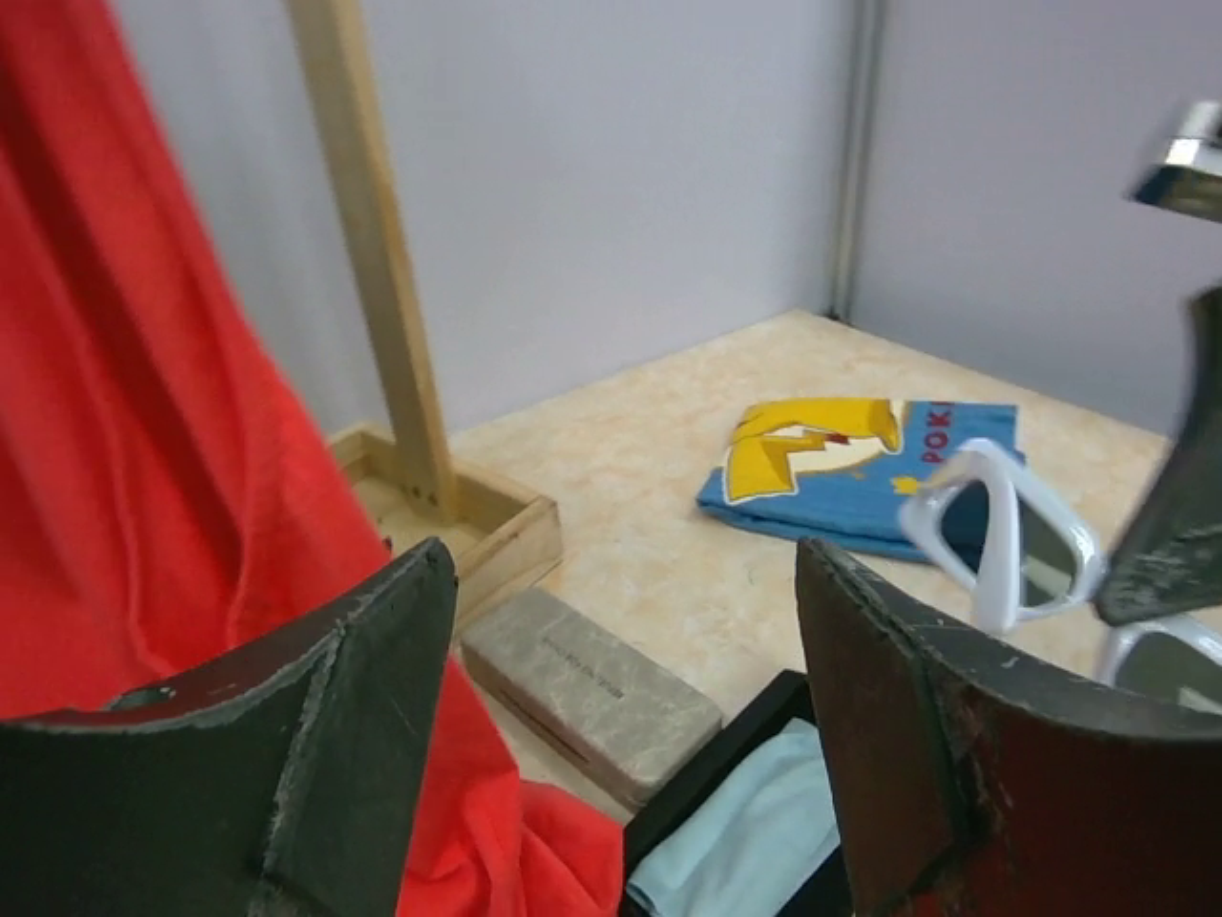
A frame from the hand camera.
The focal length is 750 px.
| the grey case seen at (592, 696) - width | 7.0 cm |
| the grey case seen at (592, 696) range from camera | 41.1 cm |
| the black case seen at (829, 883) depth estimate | 34.3 cm |
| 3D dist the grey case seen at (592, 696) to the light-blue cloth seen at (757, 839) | 11.1 cm |
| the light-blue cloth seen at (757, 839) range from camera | 35.9 cm |
